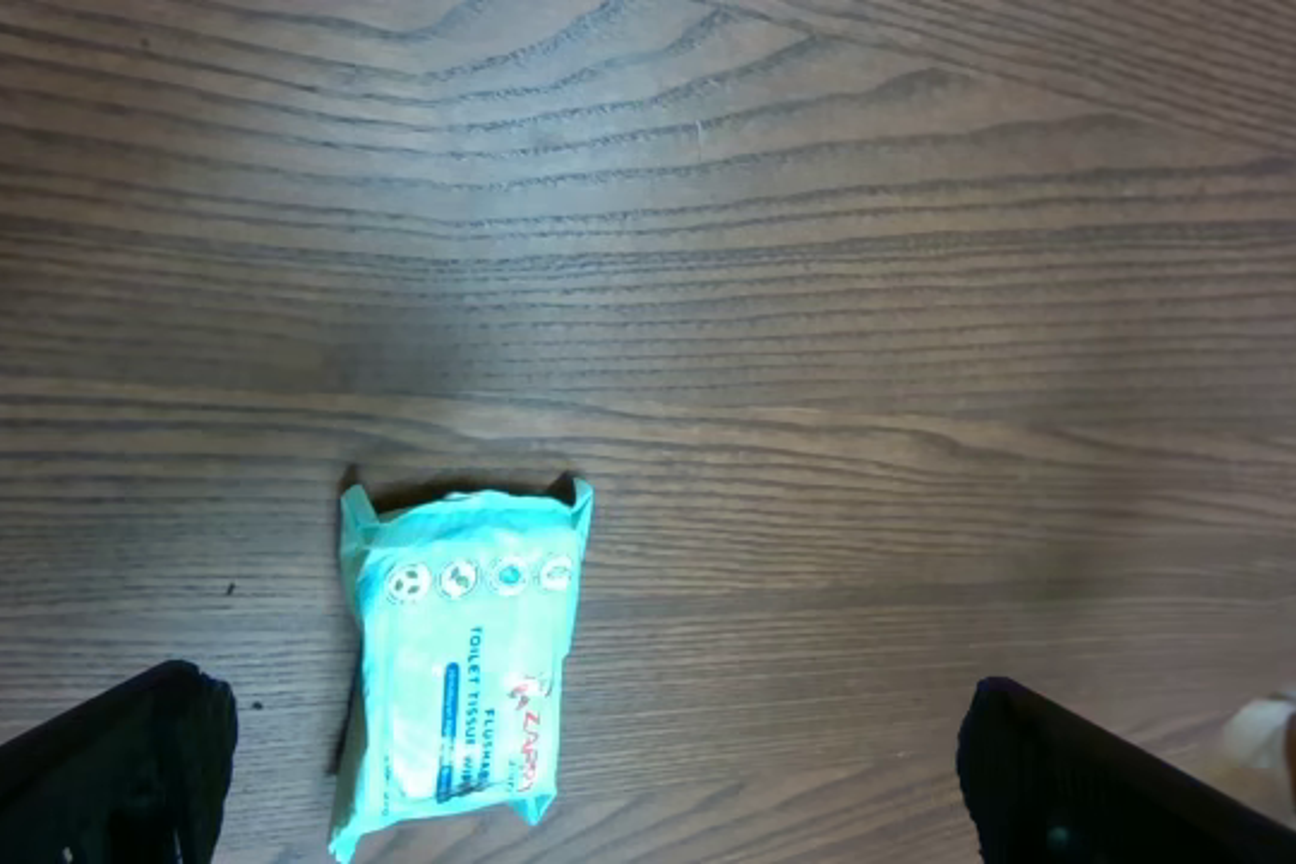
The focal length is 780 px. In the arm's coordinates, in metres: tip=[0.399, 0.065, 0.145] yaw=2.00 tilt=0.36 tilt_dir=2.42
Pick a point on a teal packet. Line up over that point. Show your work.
Teal packet: at (459, 565)
Spot straight below the gripper: (420, 396)
Gap right in the image ≈ 0.006 m
Gap up in the image ≈ -0.047 m
Image right, in the arm's axes = (cos(yaw), sin(yaw)) = (cos(2.00), sin(2.00)) = (-0.416, 0.909)
Image up, in the arm's axes = (-sin(yaw), cos(yaw)) = (-0.909, -0.416)
Move = gap right × image right + gap up × image up = 0.006 × (-0.416, 0.909) + (-0.047) × (-0.909, -0.416) = (0.040, 0.025) m
Target = tip + move = (0.399, 0.065) + (0.040, 0.025) = (0.439, 0.090) m
Distance to move = √(0.040² + 0.025²) = 0.047 m
Lined up before moving (within 0.02 m)? 0.047 ≥ 0.02, so no
